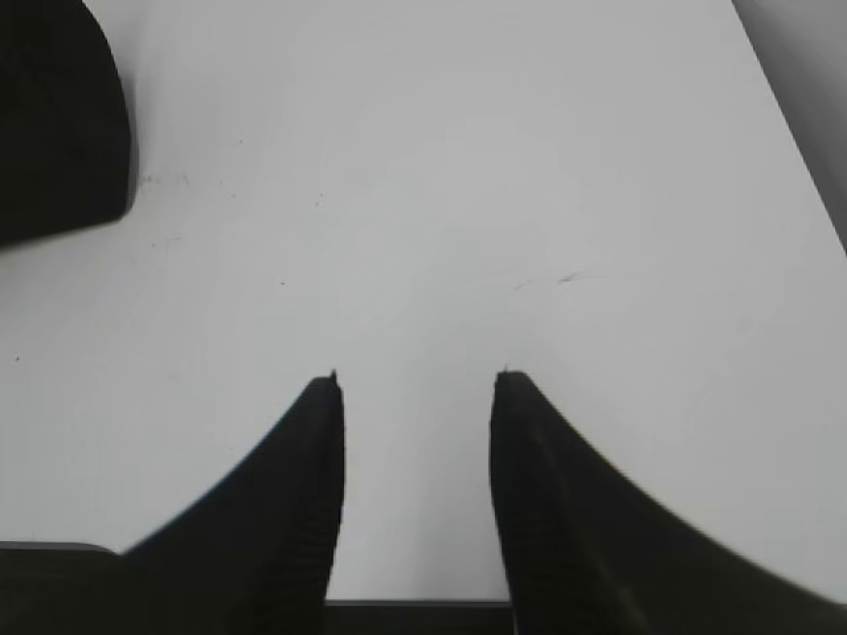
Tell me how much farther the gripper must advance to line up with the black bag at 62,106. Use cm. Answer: 27.7 cm.
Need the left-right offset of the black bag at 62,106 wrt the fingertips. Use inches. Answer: 7.5 in left.
